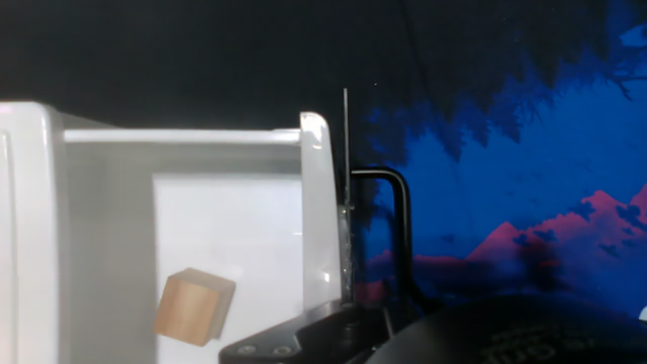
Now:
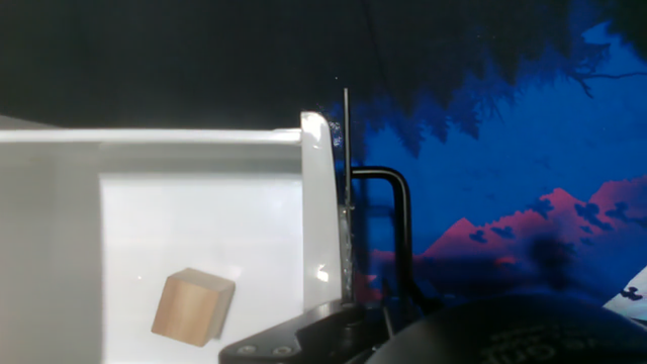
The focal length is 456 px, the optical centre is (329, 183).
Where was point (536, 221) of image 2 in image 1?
[578, 224]
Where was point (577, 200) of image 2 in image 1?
[618, 202]
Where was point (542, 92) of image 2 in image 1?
[581, 95]
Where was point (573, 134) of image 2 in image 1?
[613, 137]
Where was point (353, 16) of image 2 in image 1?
[391, 21]
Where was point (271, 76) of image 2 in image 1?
[310, 82]
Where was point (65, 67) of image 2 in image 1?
[101, 75]
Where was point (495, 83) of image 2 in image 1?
[535, 86]
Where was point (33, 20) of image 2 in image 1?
[68, 28]
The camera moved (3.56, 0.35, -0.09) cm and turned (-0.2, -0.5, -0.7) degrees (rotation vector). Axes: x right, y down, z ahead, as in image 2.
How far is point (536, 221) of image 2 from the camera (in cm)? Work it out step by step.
In image 1: (578, 224)
Lens distortion: small
Without the rotation = (578, 224) rotated by (0.2, 0.5, 0.7) degrees = (583, 226)
Shift in x = 583 - 536 = 47 px
Pixels from centre = 583 - 329 = 254 px
Depth = (focal length × move right - pixels from centre × move ahead) / shift = (456 × 3.56 - 254 × (-0.09)) / 47 = (1623.36 - (-22.86)) / 47 = 1646.22 / 47 = 35.0 cm
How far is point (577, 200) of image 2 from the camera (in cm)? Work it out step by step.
In image 1: (618, 202)
Lens distortion: small
Without the rotation = (618, 202) rotated by (0.2, 0.5, 0.7) degrees = (623, 204)
Shift in x = 623 - 577 = 46 px
Pixels from centre = 623 - 329 = 294 px
Depth = (focal length × move right - pixels from centre × move ahead) / shift = (456 × 3.56 - 294 × (-0.09)) / 46 = (1623.36 - (-26.46)) / 46 = 1649.82 / 46 = 35.9 cm
